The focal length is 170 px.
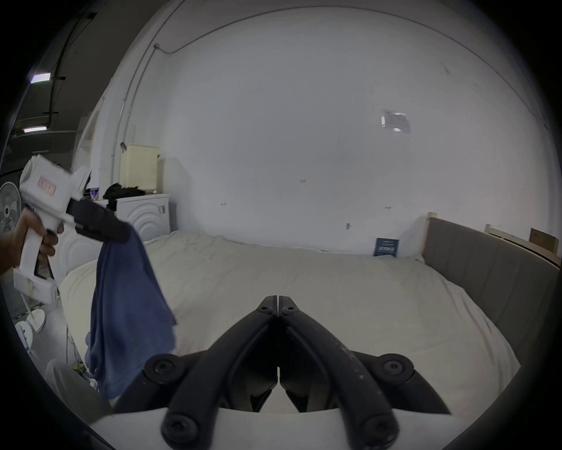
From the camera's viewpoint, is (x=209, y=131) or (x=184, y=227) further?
(x=184, y=227)

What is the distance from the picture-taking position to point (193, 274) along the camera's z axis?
2.159ft

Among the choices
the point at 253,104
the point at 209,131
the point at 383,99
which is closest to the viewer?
the point at 383,99

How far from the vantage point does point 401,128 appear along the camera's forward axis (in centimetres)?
84.4

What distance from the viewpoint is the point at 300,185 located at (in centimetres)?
112.6

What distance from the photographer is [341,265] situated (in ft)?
2.767

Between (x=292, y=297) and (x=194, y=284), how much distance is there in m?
0.392

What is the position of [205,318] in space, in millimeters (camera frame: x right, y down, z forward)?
(-227, 279, 413)

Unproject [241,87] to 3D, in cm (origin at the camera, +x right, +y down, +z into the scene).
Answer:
(-34.6, -120.6, 109.4)

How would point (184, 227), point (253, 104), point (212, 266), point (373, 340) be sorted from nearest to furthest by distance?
point (373, 340) < point (212, 266) < point (253, 104) < point (184, 227)

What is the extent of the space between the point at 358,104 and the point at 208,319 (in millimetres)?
1458

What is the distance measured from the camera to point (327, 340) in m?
0.059

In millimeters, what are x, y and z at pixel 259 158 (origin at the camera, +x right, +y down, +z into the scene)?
(-161, -502, 1173)

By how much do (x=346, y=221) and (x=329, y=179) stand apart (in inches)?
12.28

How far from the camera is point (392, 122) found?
2.798ft

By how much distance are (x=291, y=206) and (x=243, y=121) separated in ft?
2.631

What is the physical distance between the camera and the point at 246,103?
3.653ft

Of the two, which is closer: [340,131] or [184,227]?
[340,131]

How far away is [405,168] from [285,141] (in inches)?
34.54

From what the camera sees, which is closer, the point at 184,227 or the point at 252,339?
the point at 252,339

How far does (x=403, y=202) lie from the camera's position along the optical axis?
0.944 metres

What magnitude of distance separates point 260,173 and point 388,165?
3.035 feet

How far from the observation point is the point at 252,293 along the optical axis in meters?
0.572
